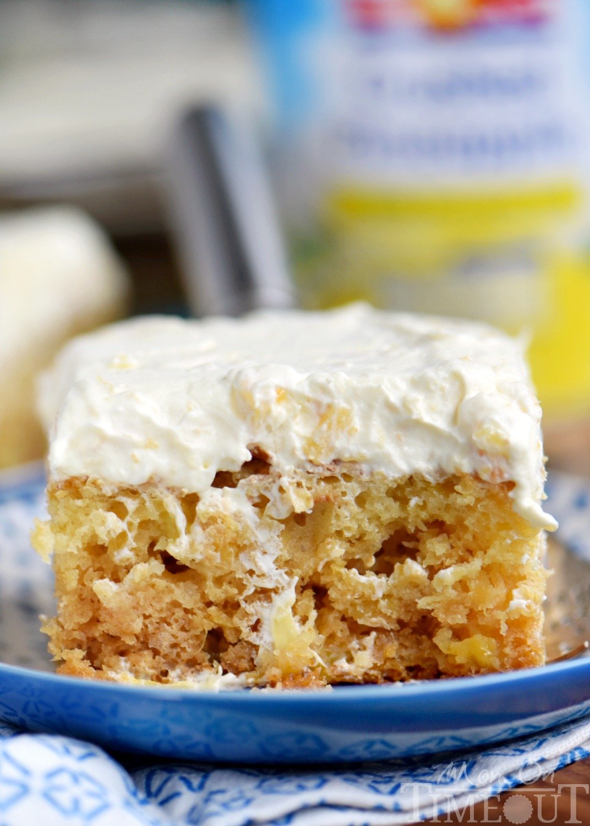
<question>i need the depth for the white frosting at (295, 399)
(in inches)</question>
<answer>The depth is 9.2 in.</answer>
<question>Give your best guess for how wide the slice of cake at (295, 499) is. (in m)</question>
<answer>That'd be about 0.069 m.</answer>
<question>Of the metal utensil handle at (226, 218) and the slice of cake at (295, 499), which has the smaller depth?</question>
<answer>The slice of cake, by the look of it.</answer>
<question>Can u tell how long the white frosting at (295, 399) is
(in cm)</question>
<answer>Looks like 6.9 cm.</answer>
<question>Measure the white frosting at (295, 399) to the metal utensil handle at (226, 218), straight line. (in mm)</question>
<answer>Somewhere around 169 mm.</answer>
